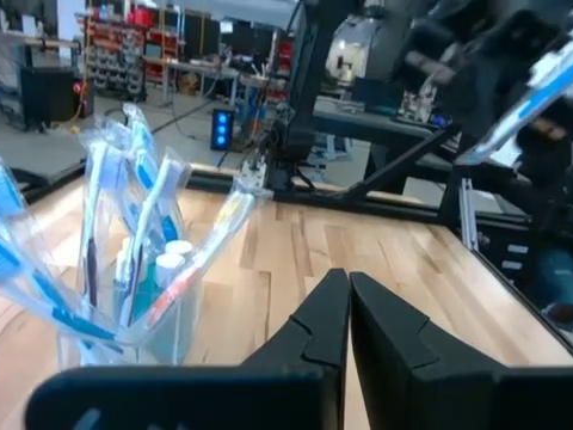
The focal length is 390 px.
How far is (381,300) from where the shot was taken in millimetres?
84

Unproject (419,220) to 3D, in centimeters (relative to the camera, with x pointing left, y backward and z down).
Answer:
(-27.2, -77.2, 1.1)

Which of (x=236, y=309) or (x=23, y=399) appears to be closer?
(x=23, y=399)

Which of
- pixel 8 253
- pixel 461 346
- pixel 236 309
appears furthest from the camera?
pixel 236 309

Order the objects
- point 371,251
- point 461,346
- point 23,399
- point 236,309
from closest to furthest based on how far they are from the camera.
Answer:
point 461,346
point 23,399
point 236,309
point 371,251

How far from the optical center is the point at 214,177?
776 mm

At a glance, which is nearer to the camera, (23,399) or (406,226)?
(23,399)

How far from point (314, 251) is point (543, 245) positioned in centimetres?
55.1

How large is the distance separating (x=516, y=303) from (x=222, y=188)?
532 mm

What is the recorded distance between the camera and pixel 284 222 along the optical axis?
666 mm

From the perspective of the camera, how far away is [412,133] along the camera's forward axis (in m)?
1.020

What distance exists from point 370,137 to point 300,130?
16.31 inches

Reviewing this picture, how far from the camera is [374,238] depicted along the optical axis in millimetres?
659

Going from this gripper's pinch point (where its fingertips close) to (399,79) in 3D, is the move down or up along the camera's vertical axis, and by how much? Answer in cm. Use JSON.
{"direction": "up", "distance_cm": 15.2}

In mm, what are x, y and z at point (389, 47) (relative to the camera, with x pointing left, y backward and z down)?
(-300, -1103, -486)

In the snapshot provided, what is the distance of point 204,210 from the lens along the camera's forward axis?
0.665 meters

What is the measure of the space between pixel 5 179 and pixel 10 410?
0.179 m

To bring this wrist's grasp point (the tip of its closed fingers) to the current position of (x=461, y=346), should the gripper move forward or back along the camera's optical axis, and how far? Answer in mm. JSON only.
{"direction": "back", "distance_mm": 46}

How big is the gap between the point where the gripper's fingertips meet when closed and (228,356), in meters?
0.283

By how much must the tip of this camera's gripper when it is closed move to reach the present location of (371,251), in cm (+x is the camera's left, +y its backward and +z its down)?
(-11.9, -49.8, 3.8)

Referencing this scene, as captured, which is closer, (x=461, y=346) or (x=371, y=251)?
(x=461, y=346)

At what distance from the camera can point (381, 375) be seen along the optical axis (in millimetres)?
74

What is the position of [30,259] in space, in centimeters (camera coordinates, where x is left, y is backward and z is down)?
(13.8, -21.6, 2.4)

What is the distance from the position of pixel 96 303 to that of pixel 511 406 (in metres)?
0.272

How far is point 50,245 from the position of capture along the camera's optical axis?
494mm

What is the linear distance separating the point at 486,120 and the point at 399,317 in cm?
30.1

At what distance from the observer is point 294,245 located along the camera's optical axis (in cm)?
58.8
